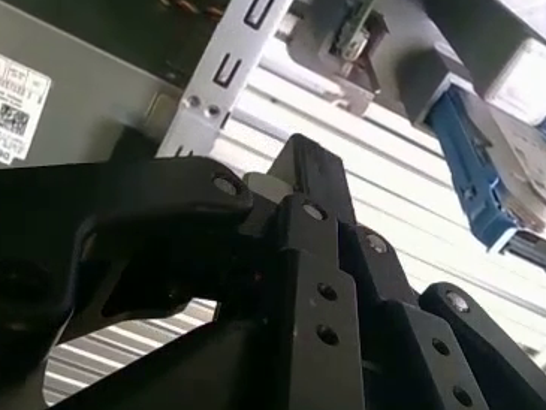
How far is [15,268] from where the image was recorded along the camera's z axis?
73 mm

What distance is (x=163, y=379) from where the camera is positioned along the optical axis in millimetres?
73

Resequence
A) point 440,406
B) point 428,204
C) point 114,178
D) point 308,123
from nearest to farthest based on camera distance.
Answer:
point 440,406 < point 114,178 < point 308,123 < point 428,204

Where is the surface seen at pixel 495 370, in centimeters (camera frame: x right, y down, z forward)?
(3.8, 2.8, 10.0)

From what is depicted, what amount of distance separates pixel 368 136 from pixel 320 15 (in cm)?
8.8

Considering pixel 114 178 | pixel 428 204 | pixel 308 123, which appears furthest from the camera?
pixel 428 204

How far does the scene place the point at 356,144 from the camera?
1.290 feet

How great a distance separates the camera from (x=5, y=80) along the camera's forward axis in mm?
210

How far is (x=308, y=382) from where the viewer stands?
0.071 meters

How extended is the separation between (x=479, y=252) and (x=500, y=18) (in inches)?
9.18

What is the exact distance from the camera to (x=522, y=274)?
452 millimetres

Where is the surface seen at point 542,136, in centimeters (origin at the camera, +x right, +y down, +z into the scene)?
(16.4, -4.1, 35.3)

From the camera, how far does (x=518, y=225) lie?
23.4 cm

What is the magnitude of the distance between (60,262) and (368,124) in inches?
12.89

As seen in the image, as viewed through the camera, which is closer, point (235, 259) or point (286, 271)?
point (286, 271)

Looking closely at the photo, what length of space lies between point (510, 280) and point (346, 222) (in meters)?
0.375

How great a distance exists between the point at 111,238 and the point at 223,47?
10.9 centimetres

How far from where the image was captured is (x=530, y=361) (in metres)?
0.103

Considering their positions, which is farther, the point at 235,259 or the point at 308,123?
the point at 308,123

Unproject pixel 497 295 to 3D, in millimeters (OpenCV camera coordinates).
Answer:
(177, 71, 463)

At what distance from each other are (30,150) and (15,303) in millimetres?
171

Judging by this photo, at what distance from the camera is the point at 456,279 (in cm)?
45.5

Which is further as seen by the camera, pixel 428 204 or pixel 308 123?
pixel 428 204
